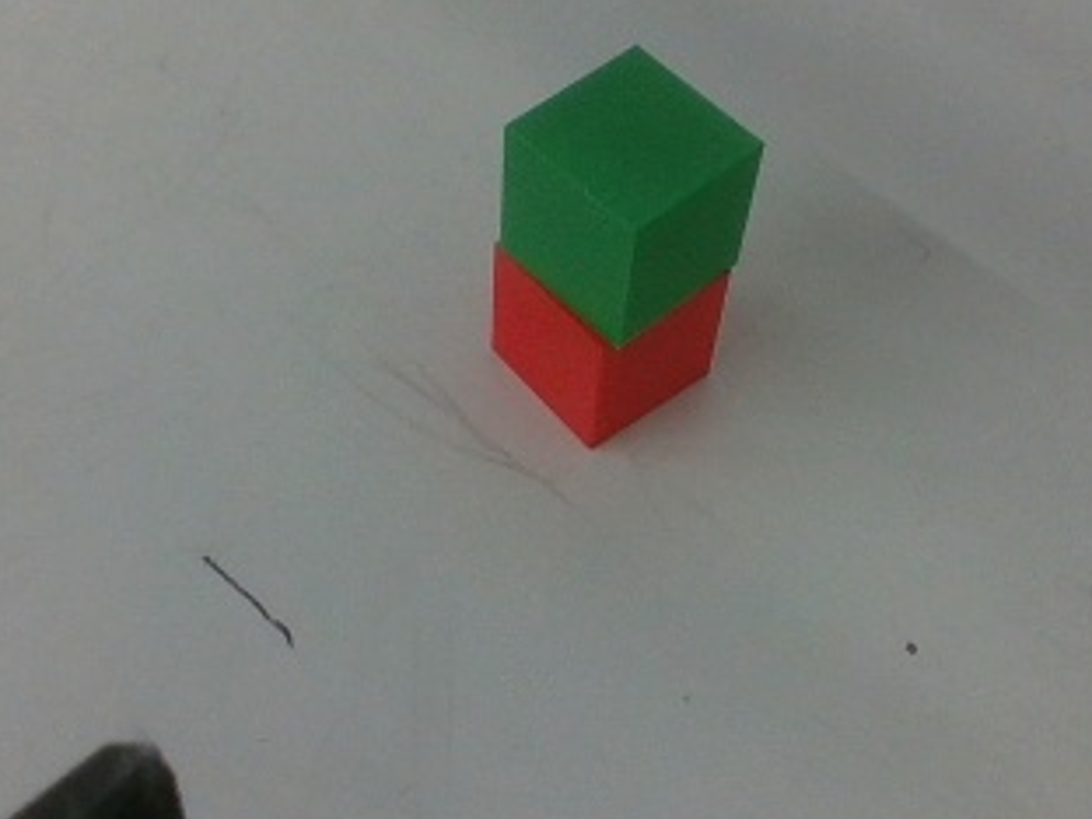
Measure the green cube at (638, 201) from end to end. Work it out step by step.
Real size ≈ 7.2 cm
Edge pixels: (533, 109), (720, 273)
Size in pixels = sqrt((720 - 533)^2 + (273 - 109)^2) = 249 px
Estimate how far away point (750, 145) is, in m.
0.413
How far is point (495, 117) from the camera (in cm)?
56.2
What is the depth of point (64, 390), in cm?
48.1
